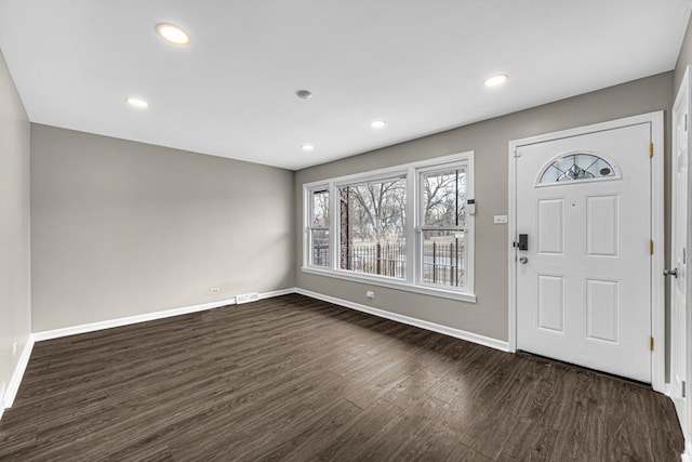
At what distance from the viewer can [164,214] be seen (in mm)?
4293

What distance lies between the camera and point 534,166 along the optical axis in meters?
2.90

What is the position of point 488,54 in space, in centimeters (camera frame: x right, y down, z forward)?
(100, -124, 205)

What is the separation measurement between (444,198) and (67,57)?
12.3ft

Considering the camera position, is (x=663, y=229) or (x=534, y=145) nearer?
(x=663, y=229)

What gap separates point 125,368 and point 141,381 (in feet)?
1.27

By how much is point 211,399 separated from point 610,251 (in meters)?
3.50

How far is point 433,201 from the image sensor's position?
388 centimetres

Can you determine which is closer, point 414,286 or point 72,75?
point 72,75

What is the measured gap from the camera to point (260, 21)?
5.64 feet

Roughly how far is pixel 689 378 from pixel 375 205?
359 cm

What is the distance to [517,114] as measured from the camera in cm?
301

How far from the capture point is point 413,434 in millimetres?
1839

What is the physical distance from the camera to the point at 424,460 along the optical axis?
1631mm

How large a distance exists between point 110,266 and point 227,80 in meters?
3.09

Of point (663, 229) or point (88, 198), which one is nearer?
point (663, 229)

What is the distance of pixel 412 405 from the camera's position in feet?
7.03

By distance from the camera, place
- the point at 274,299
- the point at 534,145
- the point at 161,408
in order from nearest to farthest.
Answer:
the point at 161,408, the point at 534,145, the point at 274,299

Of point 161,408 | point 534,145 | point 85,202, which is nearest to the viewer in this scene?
point 161,408

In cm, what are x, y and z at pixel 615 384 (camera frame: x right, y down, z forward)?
(221, 126, 238)

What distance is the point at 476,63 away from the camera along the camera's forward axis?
2.16 m

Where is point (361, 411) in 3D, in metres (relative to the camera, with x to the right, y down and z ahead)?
(0.11, 1.28, 2.07)

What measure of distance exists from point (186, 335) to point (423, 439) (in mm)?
2975
